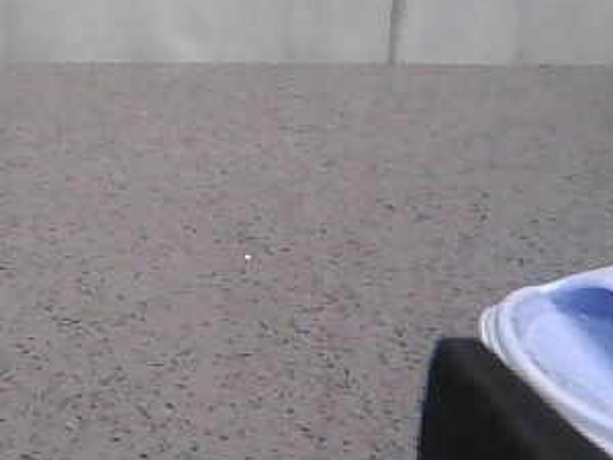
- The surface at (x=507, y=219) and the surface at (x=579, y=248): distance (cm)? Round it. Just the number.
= 3
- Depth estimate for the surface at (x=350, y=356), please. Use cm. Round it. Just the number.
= 37
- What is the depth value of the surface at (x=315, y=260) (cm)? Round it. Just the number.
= 42
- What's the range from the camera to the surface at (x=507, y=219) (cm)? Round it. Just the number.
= 48
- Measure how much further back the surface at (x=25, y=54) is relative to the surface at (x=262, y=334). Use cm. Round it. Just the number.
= 25
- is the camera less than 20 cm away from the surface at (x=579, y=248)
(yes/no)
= no
